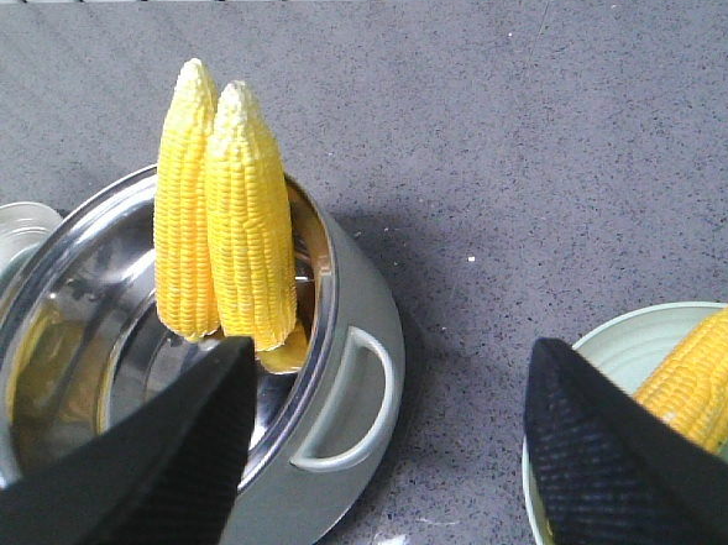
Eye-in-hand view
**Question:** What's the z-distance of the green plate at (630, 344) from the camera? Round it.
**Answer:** Measured from the camera, the green plate at (630, 344) is 37 cm away.

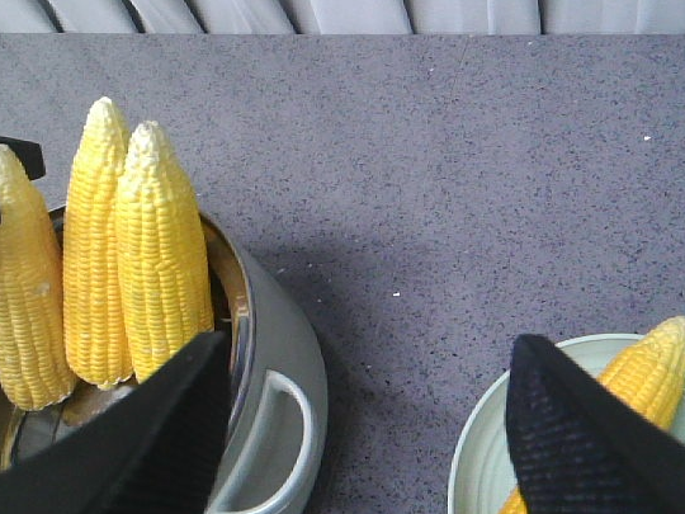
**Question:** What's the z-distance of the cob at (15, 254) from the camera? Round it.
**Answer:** Measured from the camera, the cob at (15, 254) is 36 cm away.

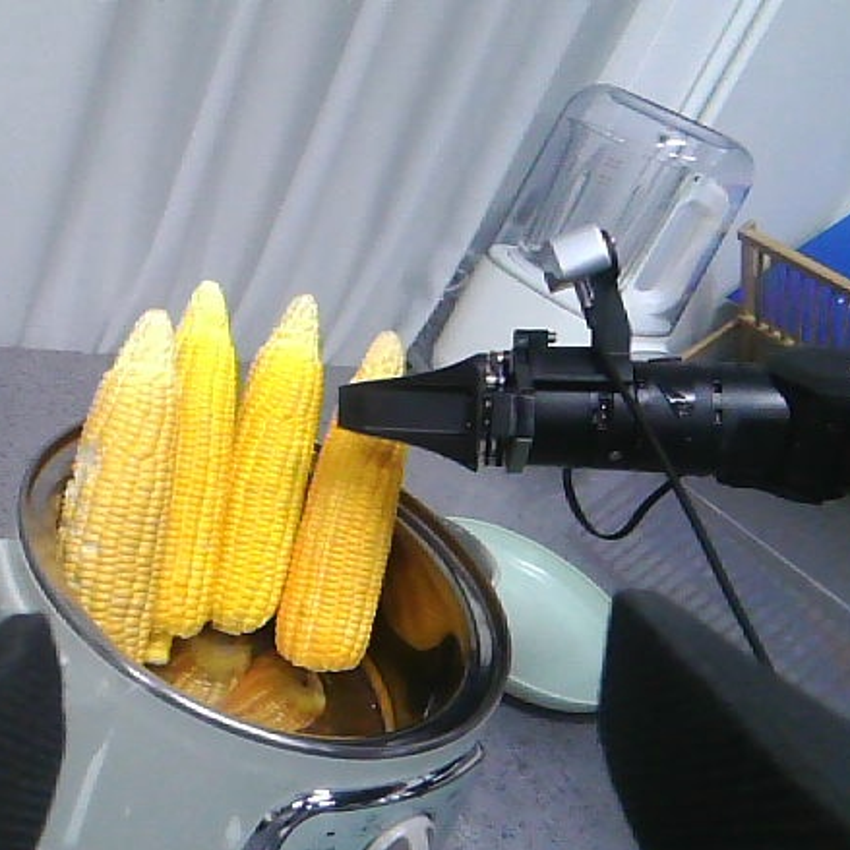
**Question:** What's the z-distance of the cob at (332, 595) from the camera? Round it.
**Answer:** Measured from the camera, the cob at (332, 595) is 49 cm away.

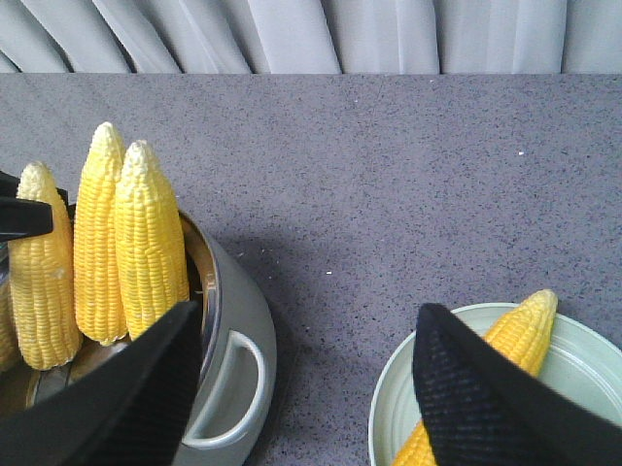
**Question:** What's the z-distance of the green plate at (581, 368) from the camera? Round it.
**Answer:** Measured from the camera, the green plate at (581, 368) is 35 cm away.

